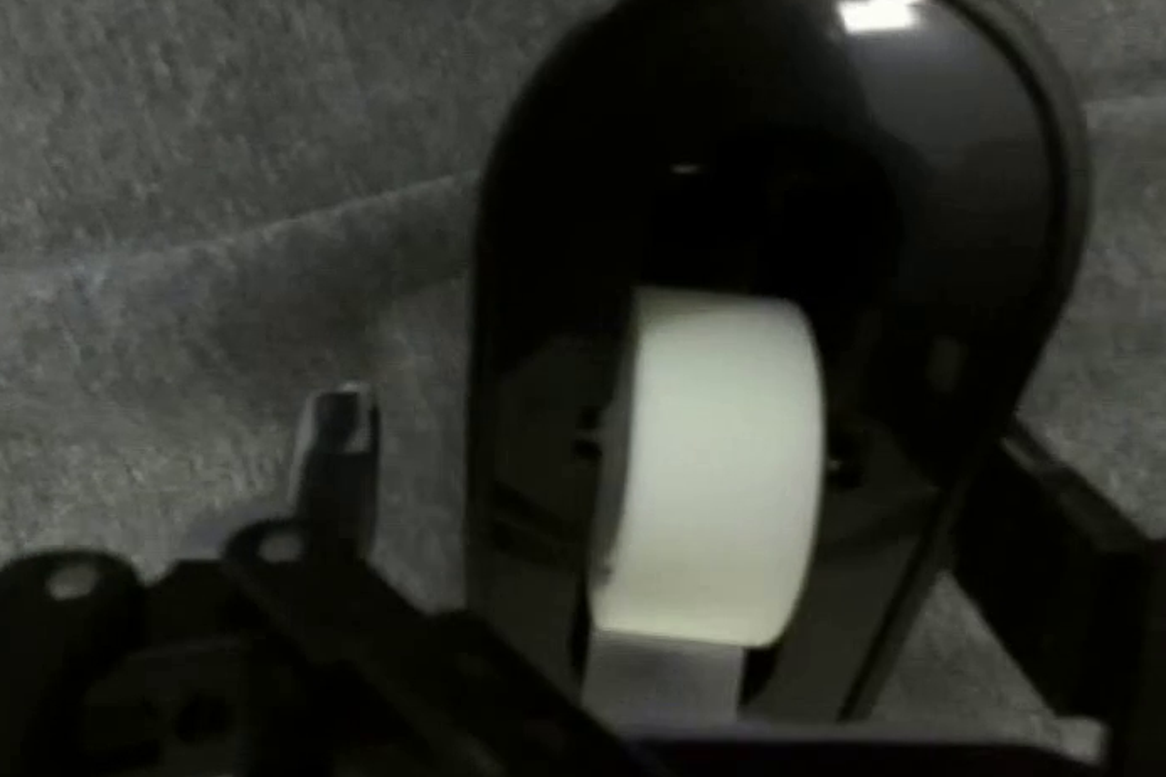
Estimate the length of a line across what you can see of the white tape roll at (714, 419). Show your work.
Real size ≈ 4.2 cm
Edges: (696, 640), (726, 295)
Apparent size = √((726 - 696)² + (640 - 295)²) = 346 px
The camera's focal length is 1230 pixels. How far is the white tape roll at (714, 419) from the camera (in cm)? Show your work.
Distance = focal length · real size / apparent size = 1230 · 4.2 / 346 = 14.9 cm
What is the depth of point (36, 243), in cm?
20.0
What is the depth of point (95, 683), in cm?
10.1
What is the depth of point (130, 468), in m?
0.210
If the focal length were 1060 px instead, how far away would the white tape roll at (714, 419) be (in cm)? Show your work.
Distance = focal length · real size / apparent size = 1060 · 4.2 / 346 = 12.9 cm
